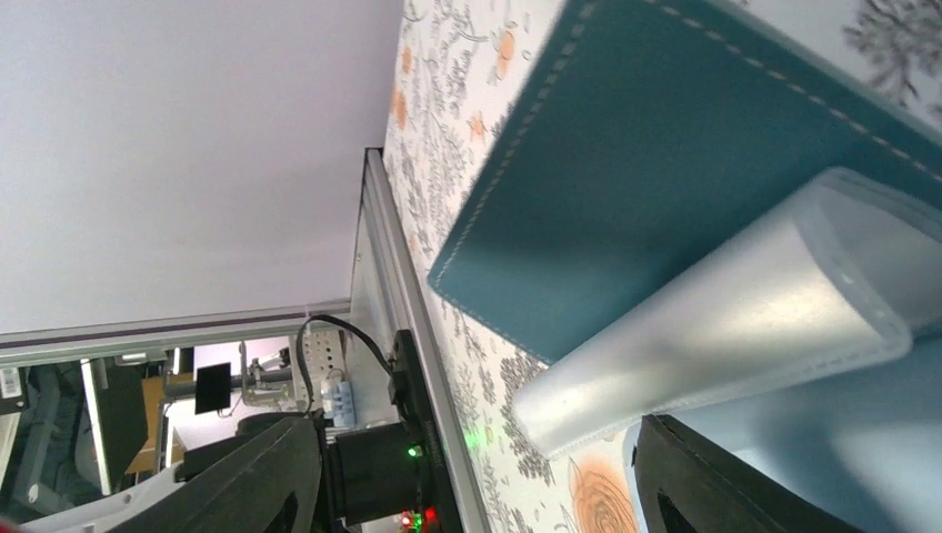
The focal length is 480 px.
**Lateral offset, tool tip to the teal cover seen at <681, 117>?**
0.027 meters to the right

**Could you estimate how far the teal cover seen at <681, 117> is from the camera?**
0.065 meters

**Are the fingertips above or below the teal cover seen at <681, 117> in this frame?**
below

